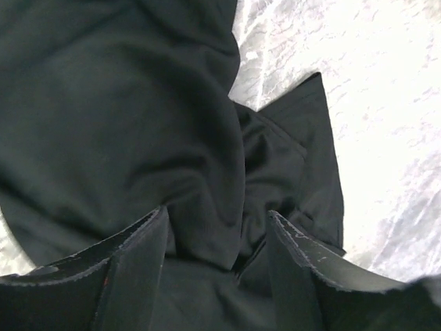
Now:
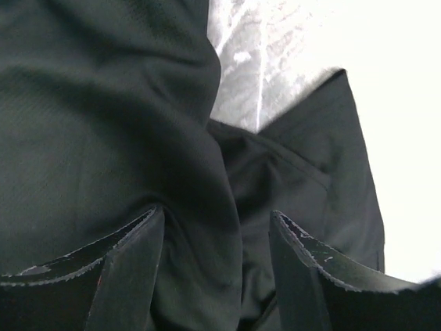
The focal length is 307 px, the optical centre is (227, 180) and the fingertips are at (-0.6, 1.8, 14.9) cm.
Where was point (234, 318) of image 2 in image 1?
[234, 252]
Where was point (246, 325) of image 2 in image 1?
[241, 261]
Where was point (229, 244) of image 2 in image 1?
[236, 194]
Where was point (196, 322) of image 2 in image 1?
[206, 249]
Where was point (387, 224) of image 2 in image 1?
[346, 198]
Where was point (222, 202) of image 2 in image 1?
[236, 159]
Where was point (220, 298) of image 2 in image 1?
[226, 234]
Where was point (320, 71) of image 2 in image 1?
[303, 72]
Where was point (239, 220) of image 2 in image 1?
[245, 177]
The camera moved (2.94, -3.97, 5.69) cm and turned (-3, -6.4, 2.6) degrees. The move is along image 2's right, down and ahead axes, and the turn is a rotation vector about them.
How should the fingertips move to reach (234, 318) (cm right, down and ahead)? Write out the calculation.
Same point in image 1: (234, 252)
Lens distortion: small
Without the rotation = (234, 252) rotated by (3, 6.4, -2.6) degrees = (271, 235)
Disparity in y = 235 - 318 = -83 px
Pixels from centre = 235 - 180 = 55 px
Depth = (focal length × move down - pixels from centre × move ahead) / disparity = (307 × (-3.97) - 55 × 5.69) / (-83) = (-1218.79 - 312.95) / (-83) = -1531.74 / (-83) = 18.5 cm
Right of the camera = (x - centre x) × depth / focal length = (234 - 227) × 18.5 / 307 = 0.4 cm
Down from the camera = (y - centre y) × depth / focal length = (318 - 180) × 18.5 / 307 = 8.3 cm
Offset = (right, down, depth) - fingertips = (0.4, 8.3, 18.5) - (-0.6, 1.8, 14.9) = (1.0, 6.5, 3.6) cm
Between the fingers? no
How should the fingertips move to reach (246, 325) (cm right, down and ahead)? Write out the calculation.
Same point in image 1: (241, 261)
Lens distortion: small
Without the rotation = (241, 261) rotated by (3, 6.4, -2.6) degrees = (279, 243)
Disparity in y = 243 - 325 = -82 px
Pixels from centre = 243 - 180 = 63 px
Depth = (focal length × move down - pixels from centre × move ahead) / disparity = (307 × (-3.97) - 63 × 5.69) / (-82) = (-1218.79 - 358.47) / (-82) = -1577.26 / (-82) = 19.2 cm
Right of the camera = (x - centre x) × depth / focal length = (246 - 227) × 19.2 / 307 = 1.2 cm
Down from the camera = (y - centre y) × depth / focal length = (325 - 180) × 19.2 / 307 = 9.1 cm
Offset = (right, down, depth) - fingertips = (1.2, 9.1, 19.2) - (-0.6, 1.8, 14.9) = (1.8, 7.3, 4.3) cm
Between the fingers? no
